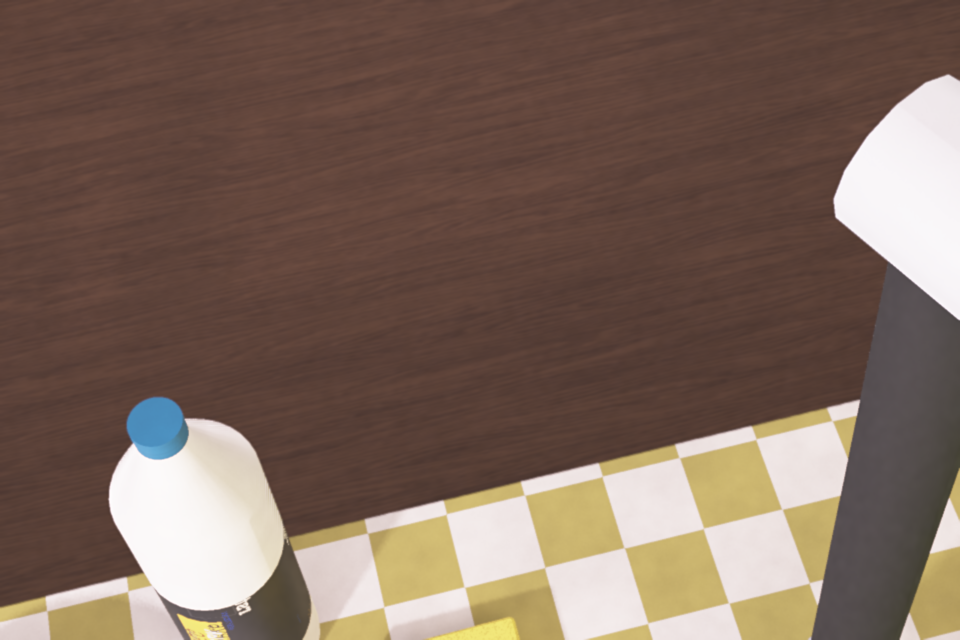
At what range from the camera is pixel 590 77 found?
216.9cm

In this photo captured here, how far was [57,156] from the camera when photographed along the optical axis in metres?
2.15

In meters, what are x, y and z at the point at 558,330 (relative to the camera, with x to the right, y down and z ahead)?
(0.093, 0.012, 1.968)

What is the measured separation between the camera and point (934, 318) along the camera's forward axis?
21.77 inches

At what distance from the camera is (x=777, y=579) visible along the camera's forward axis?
1.15 meters

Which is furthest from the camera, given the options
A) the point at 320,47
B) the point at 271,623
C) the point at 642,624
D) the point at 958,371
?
the point at 320,47

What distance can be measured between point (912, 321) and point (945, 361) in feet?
0.08

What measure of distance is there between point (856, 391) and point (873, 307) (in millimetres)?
118

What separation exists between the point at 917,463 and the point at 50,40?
6.020 feet

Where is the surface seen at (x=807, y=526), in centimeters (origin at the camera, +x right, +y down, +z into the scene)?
(23.1, 14.5, 116.5)

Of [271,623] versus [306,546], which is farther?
[306,546]

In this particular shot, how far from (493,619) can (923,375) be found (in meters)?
0.60

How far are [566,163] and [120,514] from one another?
124.5 cm

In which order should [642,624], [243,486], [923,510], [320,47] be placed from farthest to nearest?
1. [320,47]
2. [642,624]
3. [243,486]
4. [923,510]

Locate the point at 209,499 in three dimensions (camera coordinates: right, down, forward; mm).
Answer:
(-149, 99, 914)

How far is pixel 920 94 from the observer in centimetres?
52.0

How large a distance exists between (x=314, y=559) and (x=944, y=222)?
74.4 centimetres

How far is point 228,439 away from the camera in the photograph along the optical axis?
94.0 cm

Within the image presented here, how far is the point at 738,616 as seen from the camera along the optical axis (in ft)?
3.72

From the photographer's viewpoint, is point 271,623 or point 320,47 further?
point 320,47

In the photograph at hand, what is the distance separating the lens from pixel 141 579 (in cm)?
117.5

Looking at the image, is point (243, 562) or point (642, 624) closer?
point (243, 562)

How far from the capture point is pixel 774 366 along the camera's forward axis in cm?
192.5
